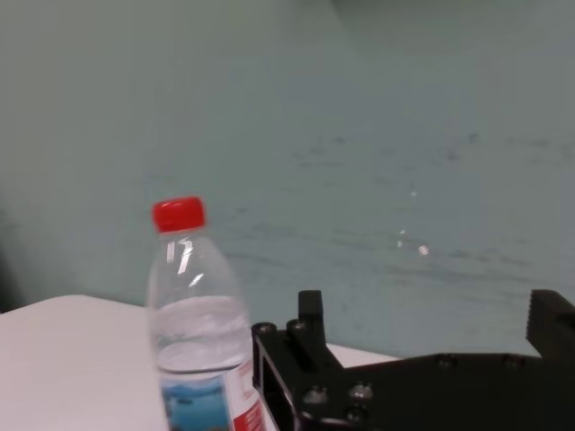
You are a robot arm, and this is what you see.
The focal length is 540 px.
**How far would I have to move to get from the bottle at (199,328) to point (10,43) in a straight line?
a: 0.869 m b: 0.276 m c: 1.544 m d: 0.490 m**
a

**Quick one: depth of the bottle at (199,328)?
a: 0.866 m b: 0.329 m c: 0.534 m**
b

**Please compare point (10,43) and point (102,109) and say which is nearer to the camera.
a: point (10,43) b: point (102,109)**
b

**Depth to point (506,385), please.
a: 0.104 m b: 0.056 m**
a

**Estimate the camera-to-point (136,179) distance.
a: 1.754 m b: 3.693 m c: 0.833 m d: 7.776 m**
c

